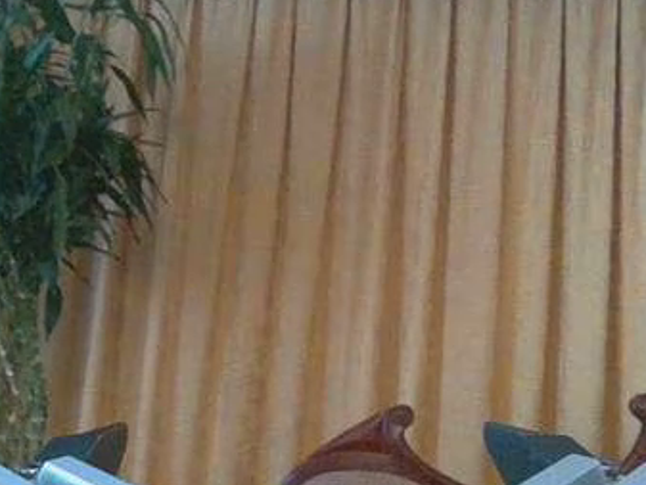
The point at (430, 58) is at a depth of 2.51 m.
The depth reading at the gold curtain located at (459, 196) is 2.42 m.
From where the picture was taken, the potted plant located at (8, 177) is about 1.80 m away.
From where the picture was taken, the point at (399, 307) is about 2.39 m away.
